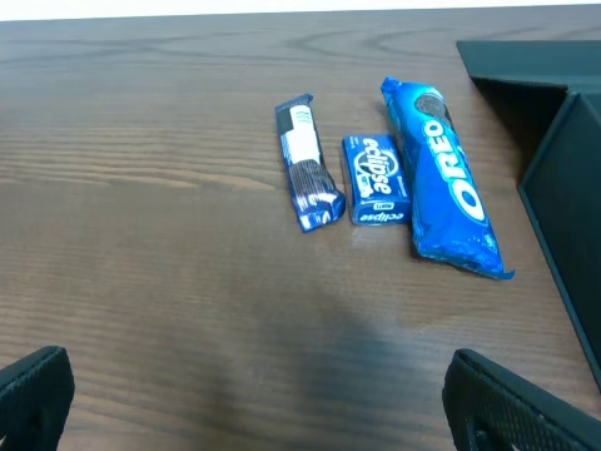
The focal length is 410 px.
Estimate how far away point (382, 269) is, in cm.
26.0
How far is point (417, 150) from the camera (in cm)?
27.6
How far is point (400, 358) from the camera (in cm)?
22.1
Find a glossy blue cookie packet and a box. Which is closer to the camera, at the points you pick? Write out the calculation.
Glossy blue cookie packet: pixel (453, 231), depth ≈ 23.3 cm
Box: pixel (378, 194), depth ≈ 27.2 cm
Depths: 23.3 < 27.2
Answer: glossy blue cookie packet
